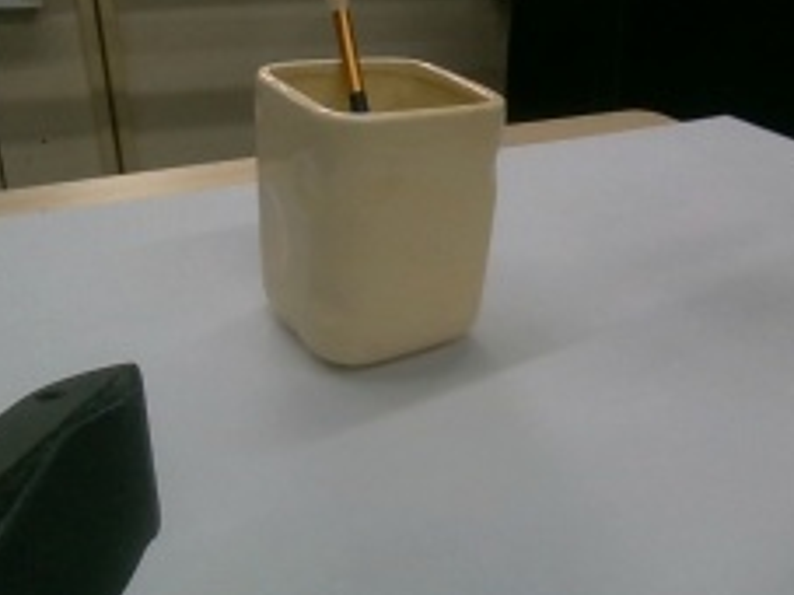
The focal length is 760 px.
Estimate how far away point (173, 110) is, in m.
1.505
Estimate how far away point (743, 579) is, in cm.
24.3
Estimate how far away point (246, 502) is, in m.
0.253
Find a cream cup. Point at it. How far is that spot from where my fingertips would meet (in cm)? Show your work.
Where the fingertips would meet: pixel (511, 383), depth: about 11.2 cm
Cream cup: pixel (379, 211), depth: about 27.7 cm
Ahead = object depth - fingertip depth = 27.7 - 11.2 = 16.5 cm
Right of the fingertips: about -3.2 cm
Down from the fingertips: about -5.3 cm
Distance = sqrt(ahead^2 + right^2 + down^2) = sqrt(16.5^2 + (-3.2)^2 + (-5.3)^2) = 17.6 cm
